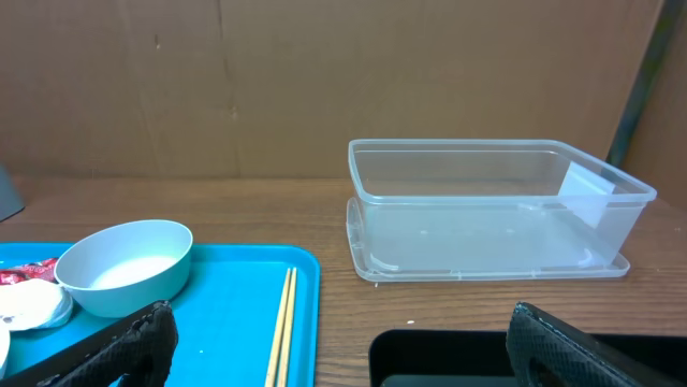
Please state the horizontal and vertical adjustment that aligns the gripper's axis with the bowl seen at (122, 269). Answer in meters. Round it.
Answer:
left 0.25, down 0.17
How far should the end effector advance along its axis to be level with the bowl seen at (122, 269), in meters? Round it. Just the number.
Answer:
0.24
